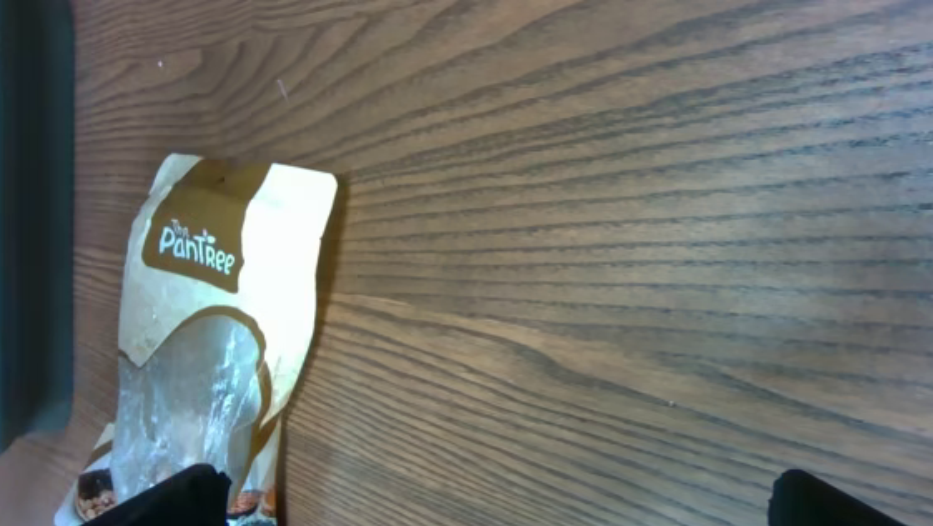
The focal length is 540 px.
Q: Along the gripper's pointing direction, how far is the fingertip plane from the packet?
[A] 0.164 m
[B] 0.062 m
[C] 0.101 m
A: A
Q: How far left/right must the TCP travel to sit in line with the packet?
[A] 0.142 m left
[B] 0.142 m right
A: A
